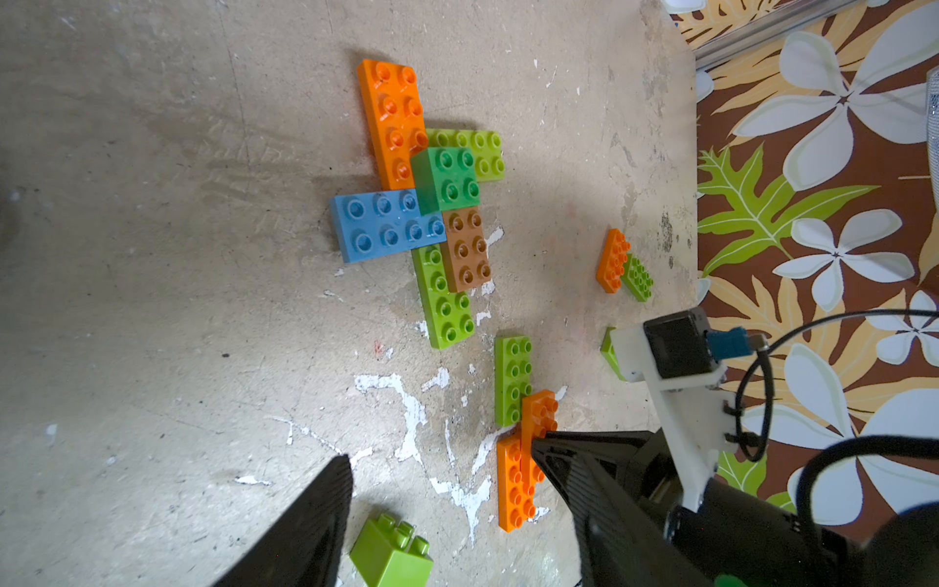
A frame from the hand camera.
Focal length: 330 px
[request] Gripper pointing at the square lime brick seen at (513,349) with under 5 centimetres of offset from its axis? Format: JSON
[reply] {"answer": false}
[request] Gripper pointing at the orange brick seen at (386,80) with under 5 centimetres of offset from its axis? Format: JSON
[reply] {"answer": false}
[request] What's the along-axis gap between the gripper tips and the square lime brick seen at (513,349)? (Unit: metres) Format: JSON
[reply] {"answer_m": 0.148}
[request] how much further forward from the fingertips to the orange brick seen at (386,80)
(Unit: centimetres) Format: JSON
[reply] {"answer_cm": 14.0}
